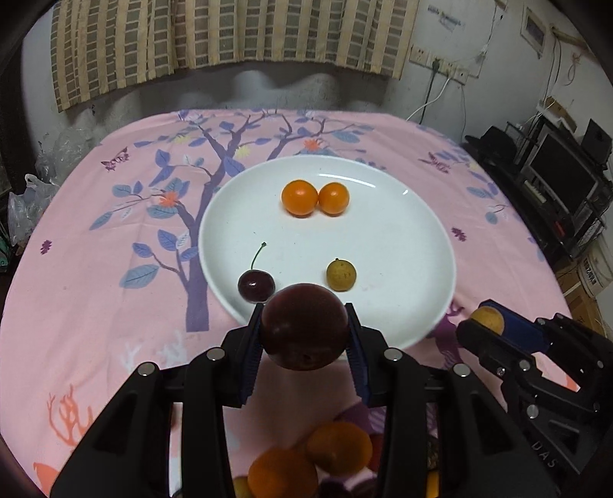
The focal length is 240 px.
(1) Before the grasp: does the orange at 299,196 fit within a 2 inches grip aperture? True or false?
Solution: true
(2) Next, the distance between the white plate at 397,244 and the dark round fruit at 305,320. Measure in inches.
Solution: 7.6 inches
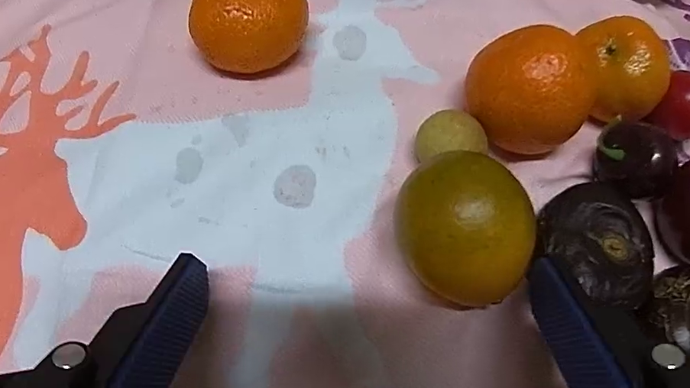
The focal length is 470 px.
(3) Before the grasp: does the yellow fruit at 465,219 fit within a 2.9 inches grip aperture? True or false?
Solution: true
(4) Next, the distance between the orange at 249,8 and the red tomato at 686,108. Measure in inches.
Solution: 6.6 inches
